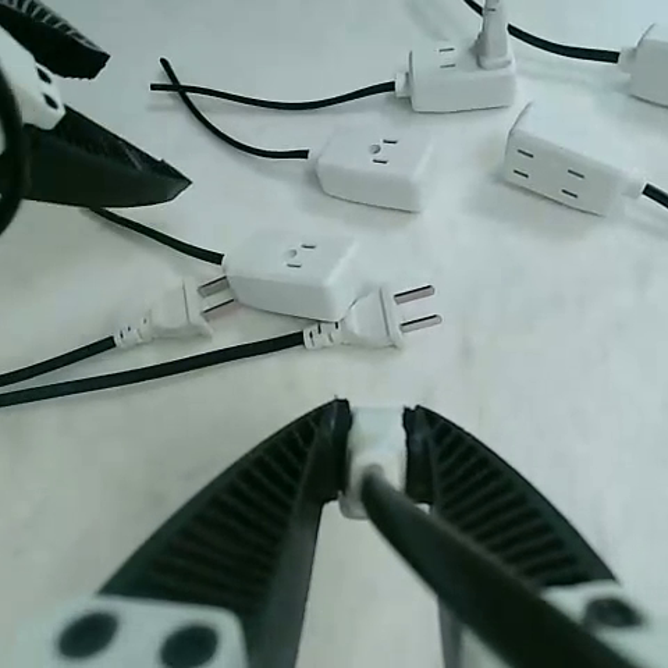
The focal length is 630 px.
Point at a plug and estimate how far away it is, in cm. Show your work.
Location: (366, 166)
Endpoints: (313, 155), (427, 172)
Size in pixels = √((427 − 313)² + (172 − 155)²) = 115 px
Real size ≈ 4.9 cm
Depth = focal length × real size / size in pixels = 630 × 4.9 / 115 = 26.8 cm
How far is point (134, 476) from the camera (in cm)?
22.2
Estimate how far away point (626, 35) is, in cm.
29.0
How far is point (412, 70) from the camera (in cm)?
26.6
